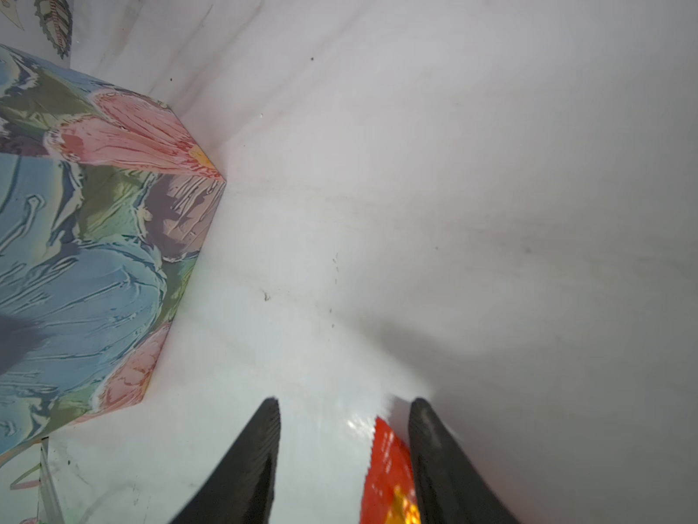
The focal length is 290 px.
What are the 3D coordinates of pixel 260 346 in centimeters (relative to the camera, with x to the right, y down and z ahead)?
(-4.7, 4.1, 15.5)

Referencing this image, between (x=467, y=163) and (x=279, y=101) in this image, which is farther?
(x=279, y=101)

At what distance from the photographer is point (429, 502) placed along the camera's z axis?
8.1 cm

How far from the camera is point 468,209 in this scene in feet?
0.309

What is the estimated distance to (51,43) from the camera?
417 millimetres

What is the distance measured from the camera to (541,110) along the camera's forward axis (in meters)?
0.082

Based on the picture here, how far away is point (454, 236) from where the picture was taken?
0.317 feet

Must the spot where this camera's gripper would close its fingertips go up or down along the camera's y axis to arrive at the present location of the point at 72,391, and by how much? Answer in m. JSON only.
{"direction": "down", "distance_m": 0.023}

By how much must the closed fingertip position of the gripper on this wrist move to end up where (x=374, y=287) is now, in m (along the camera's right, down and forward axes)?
(0.013, -0.037, 0.017)

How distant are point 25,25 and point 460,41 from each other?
63.8cm

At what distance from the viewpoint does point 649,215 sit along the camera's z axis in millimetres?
71

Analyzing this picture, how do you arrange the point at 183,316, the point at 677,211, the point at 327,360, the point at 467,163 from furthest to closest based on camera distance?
the point at 183,316 → the point at 327,360 → the point at 467,163 → the point at 677,211

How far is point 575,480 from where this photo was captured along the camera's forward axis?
8.1 cm

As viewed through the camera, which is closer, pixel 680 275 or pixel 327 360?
pixel 680 275

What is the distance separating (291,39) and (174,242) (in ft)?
0.391

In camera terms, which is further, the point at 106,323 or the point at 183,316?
the point at 183,316

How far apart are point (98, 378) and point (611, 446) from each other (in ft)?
0.786

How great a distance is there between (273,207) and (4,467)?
0.743 meters

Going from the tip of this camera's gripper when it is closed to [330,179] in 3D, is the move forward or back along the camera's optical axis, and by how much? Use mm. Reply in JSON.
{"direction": "forward", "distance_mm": 28}

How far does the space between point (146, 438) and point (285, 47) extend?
29.1 cm

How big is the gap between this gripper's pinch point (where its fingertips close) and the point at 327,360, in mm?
32

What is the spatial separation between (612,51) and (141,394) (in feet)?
1.069

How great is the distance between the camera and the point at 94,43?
1.091 ft

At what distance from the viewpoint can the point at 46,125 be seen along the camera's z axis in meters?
0.123

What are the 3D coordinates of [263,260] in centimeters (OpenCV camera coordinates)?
(-4.5, -0.1, 15.3)

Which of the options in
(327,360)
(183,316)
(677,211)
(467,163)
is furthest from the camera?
(183,316)

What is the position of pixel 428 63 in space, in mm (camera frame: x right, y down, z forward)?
(28, -65, 100)
